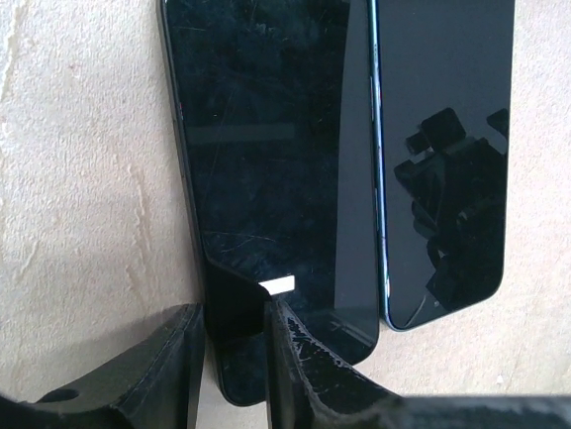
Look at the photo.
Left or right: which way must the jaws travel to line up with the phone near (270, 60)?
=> Right for the phone near (270, 60).
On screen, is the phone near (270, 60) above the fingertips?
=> Yes.
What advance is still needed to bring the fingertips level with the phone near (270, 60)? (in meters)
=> Approx. 0.049 meters.
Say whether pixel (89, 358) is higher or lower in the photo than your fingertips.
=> Pixel (89, 358) is lower in the photo.
